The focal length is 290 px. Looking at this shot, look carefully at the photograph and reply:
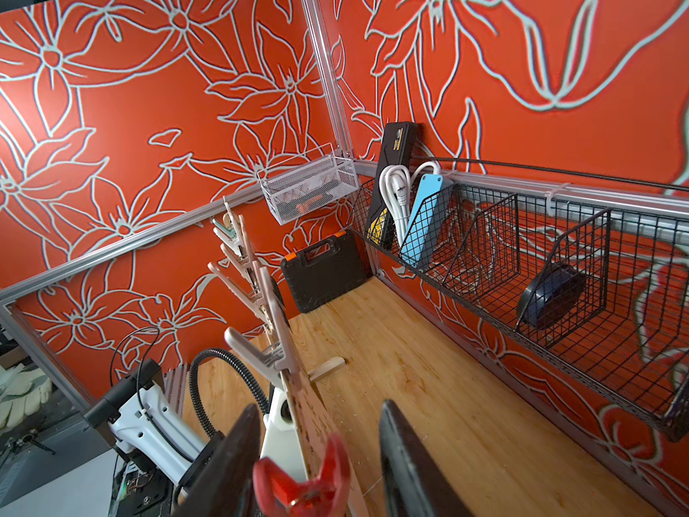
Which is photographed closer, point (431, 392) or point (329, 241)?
point (431, 392)

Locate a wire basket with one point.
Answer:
[587, 277]

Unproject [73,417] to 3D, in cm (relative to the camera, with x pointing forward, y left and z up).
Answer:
(86.3, 86.7, -47.4)

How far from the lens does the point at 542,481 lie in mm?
482

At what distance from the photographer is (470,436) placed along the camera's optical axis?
559 millimetres

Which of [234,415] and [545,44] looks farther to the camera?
[234,415]

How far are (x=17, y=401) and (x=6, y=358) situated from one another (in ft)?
1.084

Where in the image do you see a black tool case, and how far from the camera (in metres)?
(324, 277), 0.996 metres

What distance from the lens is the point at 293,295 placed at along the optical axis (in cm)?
97.6

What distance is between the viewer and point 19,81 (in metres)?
0.577

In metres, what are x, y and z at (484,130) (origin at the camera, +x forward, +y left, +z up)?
(0.469, -0.216, 0.187)

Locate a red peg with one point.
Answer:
(303,489)

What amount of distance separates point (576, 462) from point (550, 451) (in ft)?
0.104

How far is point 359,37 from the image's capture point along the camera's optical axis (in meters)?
0.649

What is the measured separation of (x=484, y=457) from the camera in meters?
0.527

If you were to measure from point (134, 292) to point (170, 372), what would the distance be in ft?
0.954

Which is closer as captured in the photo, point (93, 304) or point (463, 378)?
point (463, 378)

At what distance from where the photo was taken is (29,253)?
68.3 cm

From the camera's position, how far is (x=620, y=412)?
0.473 meters

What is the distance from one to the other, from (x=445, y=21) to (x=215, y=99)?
586 mm
